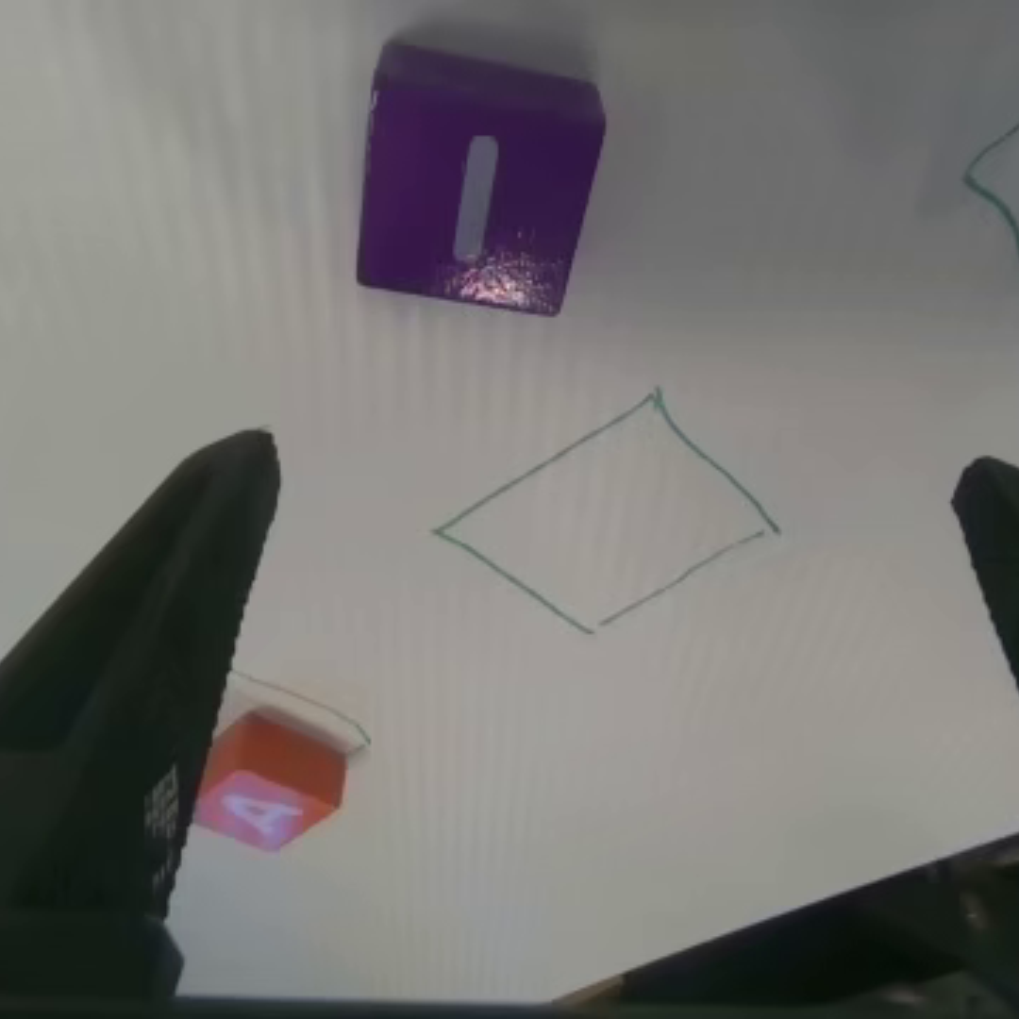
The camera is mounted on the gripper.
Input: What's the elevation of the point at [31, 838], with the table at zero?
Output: approximately 99 mm
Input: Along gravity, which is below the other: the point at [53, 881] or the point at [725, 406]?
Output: the point at [725, 406]
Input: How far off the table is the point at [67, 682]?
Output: approximately 81 mm
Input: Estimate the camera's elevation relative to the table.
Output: approximately 135 mm
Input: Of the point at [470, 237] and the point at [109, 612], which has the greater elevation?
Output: the point at [109, 612]
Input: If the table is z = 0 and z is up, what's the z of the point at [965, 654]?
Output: approximately 0 mm
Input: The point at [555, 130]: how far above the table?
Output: approximately 15 mm
